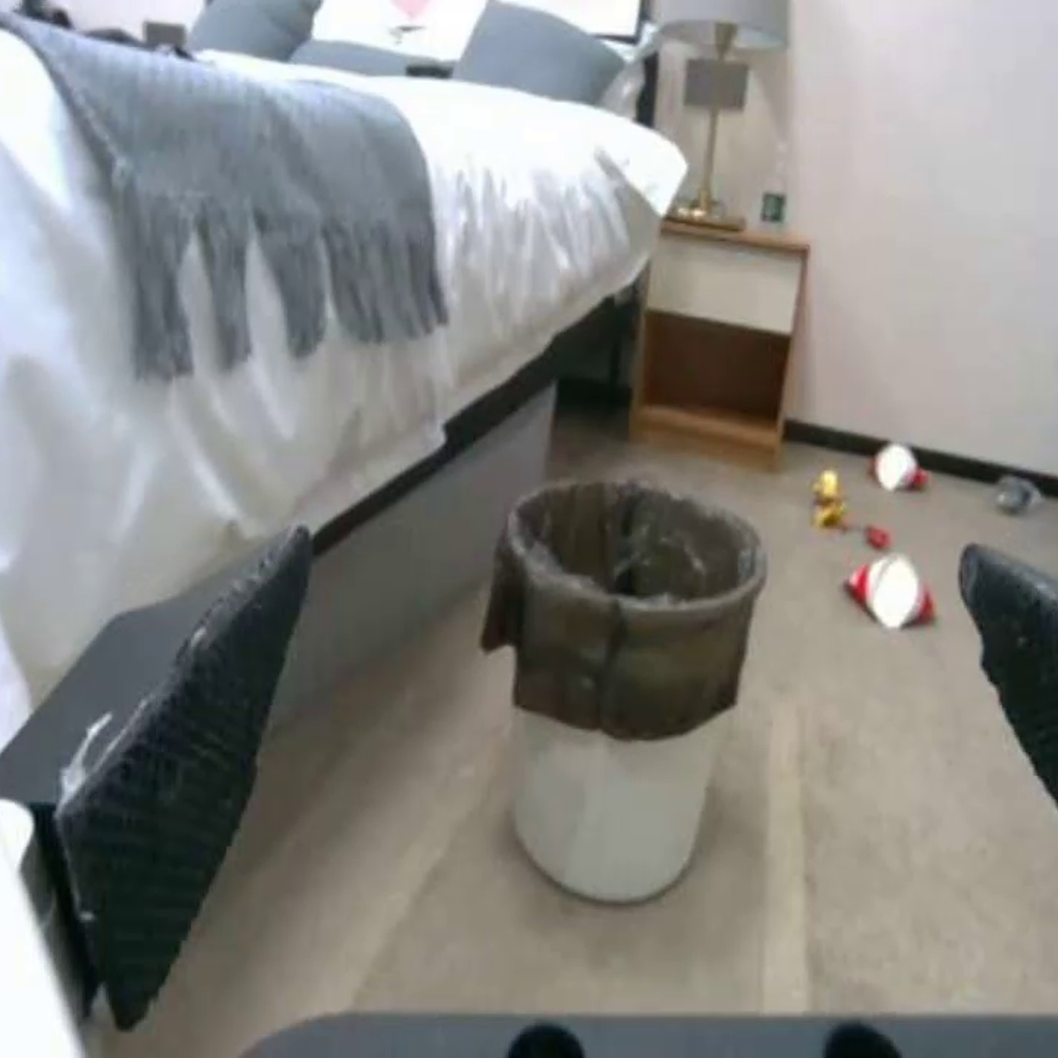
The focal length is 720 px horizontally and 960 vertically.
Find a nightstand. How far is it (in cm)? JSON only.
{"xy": [717, 281], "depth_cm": 170.2}
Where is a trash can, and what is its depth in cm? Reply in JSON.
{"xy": [600, 747], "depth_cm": 62.1}
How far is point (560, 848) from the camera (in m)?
0.668
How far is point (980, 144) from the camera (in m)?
1.725
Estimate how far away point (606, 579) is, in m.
0.804
